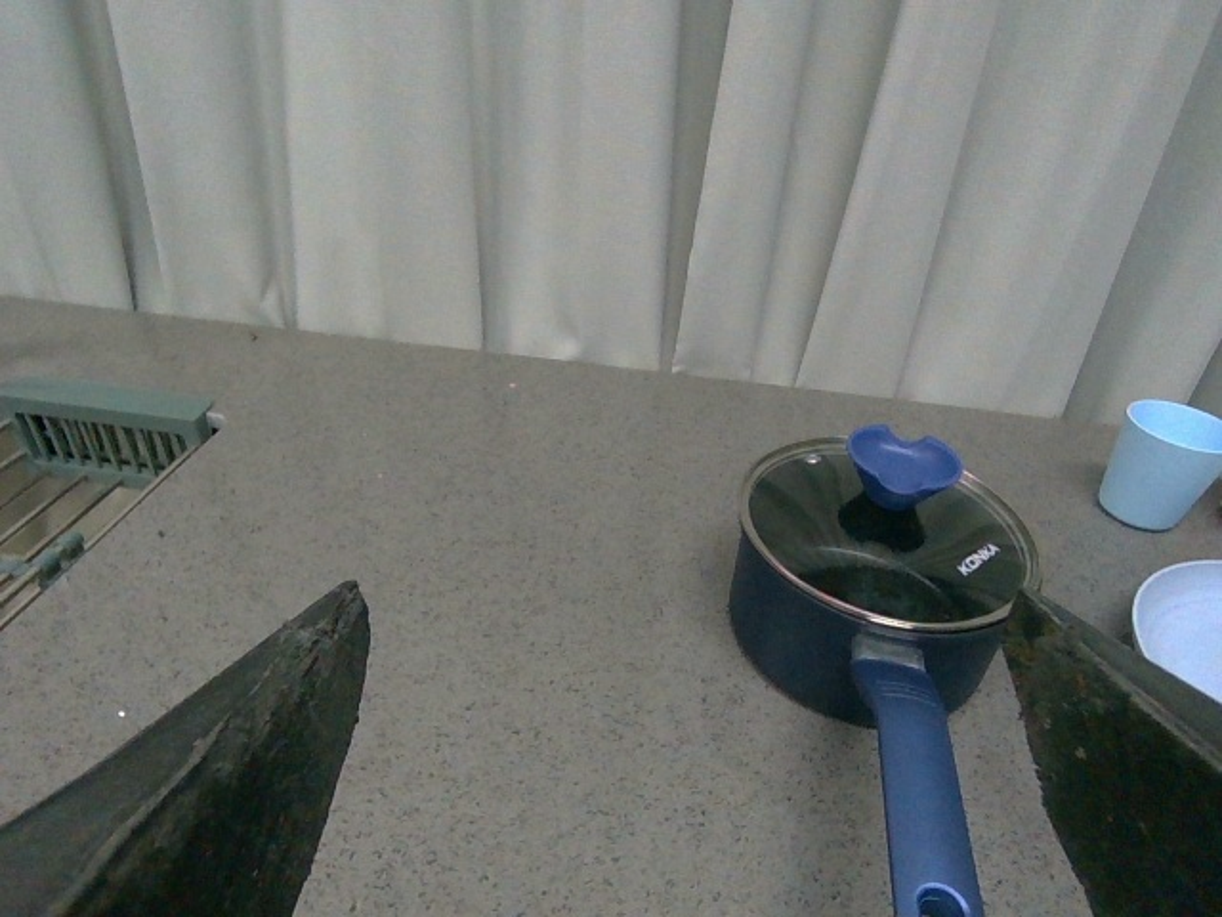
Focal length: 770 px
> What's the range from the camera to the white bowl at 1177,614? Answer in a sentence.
The white bowl at 1177,614 lies at roughly 49.9 centimeters from the camera.
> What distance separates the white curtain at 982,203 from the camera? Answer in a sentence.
The camera sees the white curtain at 982,203 at a depth of 64.7 centimeters.
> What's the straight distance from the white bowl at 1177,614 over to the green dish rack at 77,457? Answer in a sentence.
The estimated distance from the green dish rack at 77,457 to the white bowl at 1177,614 is 88.6 centimeters.
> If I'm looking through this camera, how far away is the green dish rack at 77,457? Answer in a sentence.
The camera is separated from the green dish rack at 77,457 by 68.6 centimeters.
